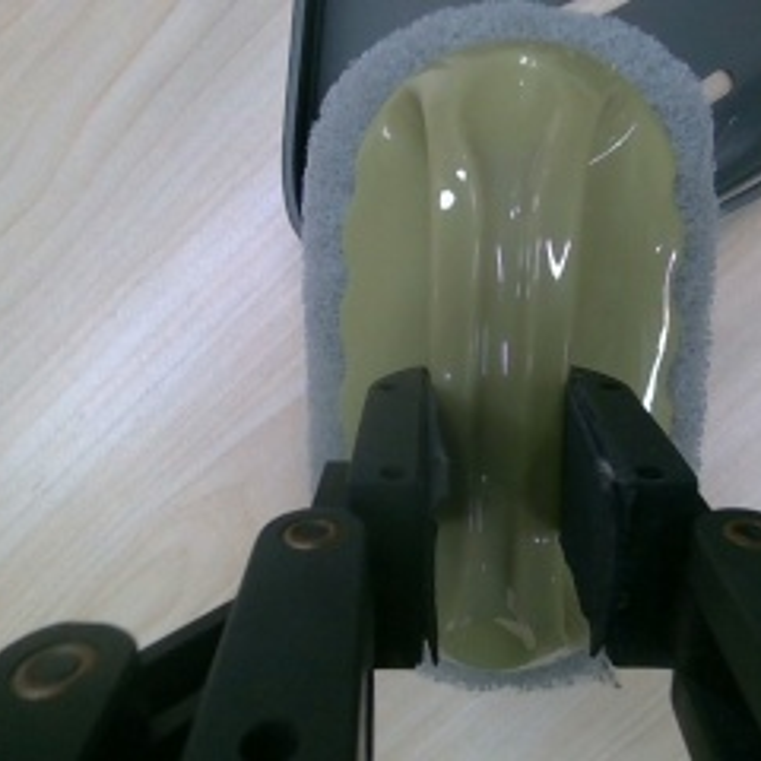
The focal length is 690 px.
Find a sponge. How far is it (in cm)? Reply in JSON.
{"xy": [518, 642], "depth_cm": 10.7}
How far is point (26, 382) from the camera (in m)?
0.222
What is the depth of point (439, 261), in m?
0.097
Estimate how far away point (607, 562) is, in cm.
7.9
